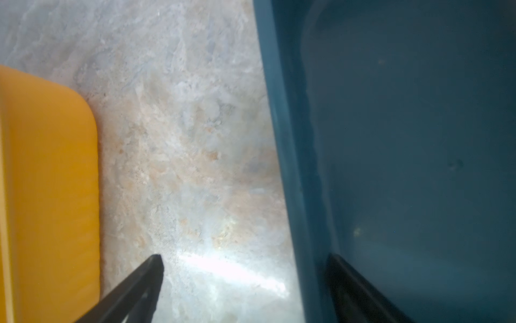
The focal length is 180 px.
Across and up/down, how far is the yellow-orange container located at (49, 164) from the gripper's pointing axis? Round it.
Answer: left by 14 centimeters; up by 3 centimeters
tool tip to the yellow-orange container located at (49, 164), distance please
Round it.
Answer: 15 centimeters
